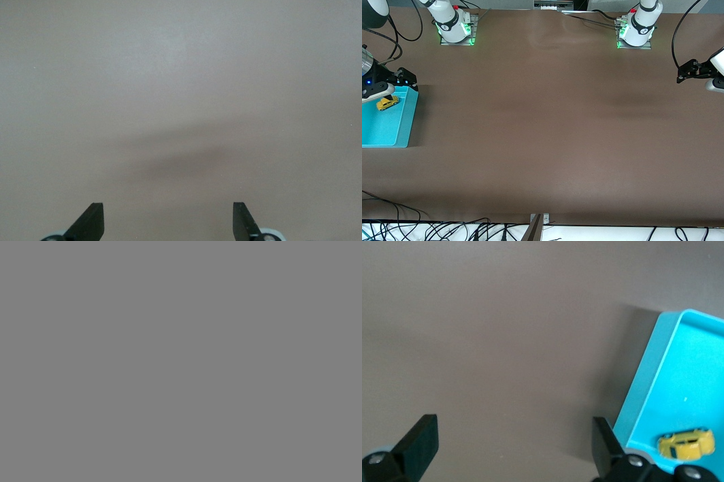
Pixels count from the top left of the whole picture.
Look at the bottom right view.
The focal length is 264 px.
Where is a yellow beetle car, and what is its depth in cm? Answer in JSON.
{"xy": [685, 444], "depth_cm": 49.9}
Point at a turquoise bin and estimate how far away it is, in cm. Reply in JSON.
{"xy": [640, 387], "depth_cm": 46.0}
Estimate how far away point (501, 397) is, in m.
0.543
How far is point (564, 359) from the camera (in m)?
0.525
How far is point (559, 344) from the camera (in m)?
0.523
